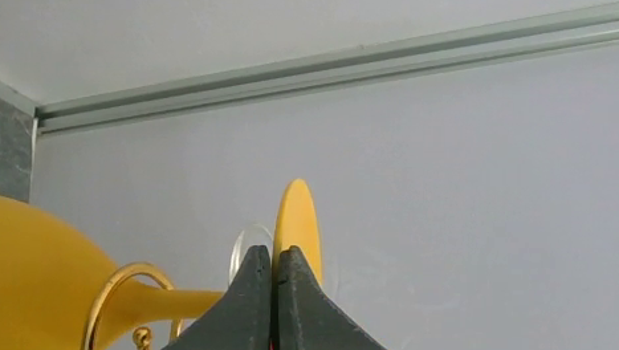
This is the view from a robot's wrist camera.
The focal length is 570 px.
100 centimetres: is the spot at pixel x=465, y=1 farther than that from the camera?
Nope.
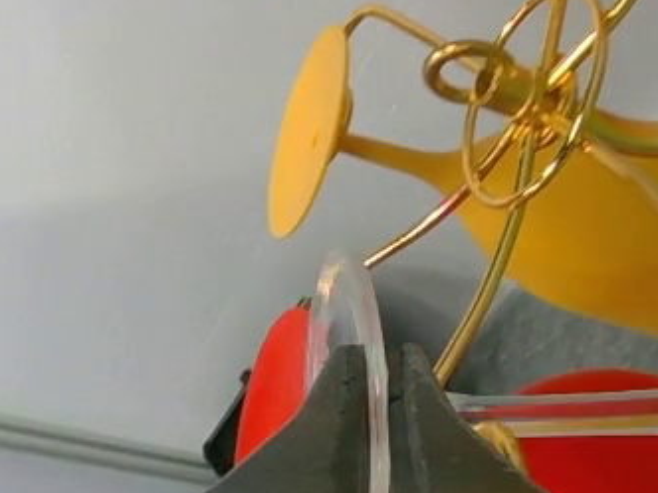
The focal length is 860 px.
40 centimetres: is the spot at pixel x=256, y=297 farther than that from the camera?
Yep.
